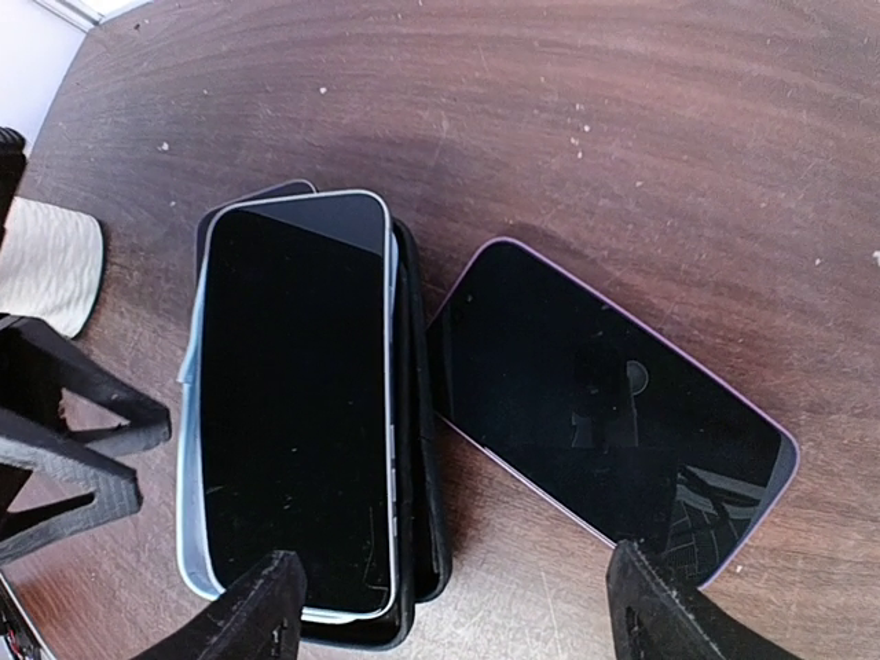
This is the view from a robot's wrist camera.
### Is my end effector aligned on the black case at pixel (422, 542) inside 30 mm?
No.

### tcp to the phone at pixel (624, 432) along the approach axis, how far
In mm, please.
62 mm.

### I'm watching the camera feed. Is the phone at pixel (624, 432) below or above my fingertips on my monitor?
Above.

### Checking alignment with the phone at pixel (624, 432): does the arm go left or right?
Right.

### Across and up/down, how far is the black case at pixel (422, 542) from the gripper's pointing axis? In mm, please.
10 mm to the left, 43 mm down.

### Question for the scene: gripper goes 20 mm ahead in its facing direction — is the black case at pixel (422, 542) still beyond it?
Yes.

